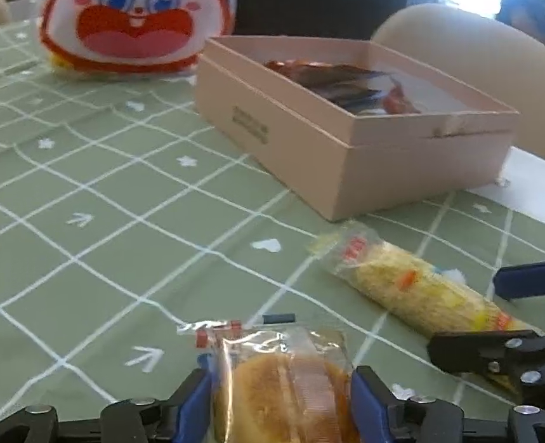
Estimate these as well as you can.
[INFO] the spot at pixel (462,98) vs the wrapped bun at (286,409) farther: the spot at pixel (462,98)
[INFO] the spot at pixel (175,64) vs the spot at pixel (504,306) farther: the spot at pixel (175,64)
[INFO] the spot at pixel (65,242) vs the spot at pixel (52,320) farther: the spot at pixel (65,242)
